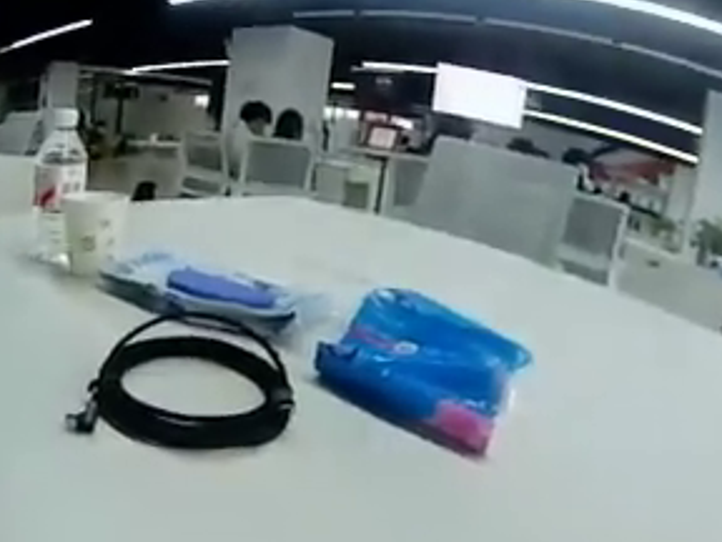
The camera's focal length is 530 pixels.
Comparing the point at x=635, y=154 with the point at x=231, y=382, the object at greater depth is the point at x=635, y=154.
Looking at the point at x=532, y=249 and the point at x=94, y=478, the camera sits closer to the point at x=94, y=478.
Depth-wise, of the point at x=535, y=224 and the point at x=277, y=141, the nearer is the point at x=535, y=224.
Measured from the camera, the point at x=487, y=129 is 3.66 metres away.
